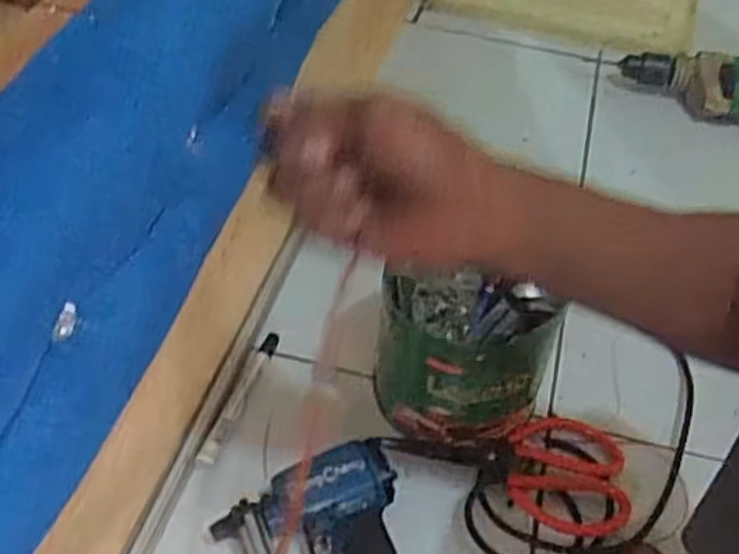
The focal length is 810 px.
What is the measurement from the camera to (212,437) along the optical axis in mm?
669

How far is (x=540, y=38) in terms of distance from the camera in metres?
1.07

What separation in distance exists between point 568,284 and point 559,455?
0.30 metres

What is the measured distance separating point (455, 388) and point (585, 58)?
24.02 inches

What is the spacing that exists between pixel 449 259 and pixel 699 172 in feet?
1.96

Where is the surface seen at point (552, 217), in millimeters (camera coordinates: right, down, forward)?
(92, -30, 406)

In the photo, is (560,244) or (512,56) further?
(512,56)

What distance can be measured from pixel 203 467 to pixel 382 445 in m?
0.14

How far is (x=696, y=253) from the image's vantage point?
1.349ft

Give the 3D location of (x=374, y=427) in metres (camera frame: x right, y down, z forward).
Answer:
(0.005, 0.132, 0.716)

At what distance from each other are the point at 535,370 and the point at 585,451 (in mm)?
102

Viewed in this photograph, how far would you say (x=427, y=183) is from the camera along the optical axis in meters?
0.40

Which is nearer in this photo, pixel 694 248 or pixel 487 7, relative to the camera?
pixel 694 248

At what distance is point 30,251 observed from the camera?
428 millimetres

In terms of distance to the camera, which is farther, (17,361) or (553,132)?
(553,132)

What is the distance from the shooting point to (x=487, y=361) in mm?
601

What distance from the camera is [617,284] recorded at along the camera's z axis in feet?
1.38

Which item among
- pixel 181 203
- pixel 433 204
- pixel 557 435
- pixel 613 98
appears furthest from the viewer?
pixel 613 98

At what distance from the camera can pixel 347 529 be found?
61.9cm

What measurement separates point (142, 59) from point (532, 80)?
0.63 metres

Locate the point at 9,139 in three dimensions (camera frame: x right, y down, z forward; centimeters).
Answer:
(-18.3, -7.0, 42.4)

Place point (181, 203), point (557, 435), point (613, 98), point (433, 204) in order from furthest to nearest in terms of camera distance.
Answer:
point (613, 98), point (557, 435), point (181, 203), point (433, 204)

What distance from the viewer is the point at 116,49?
49.8 centimetres
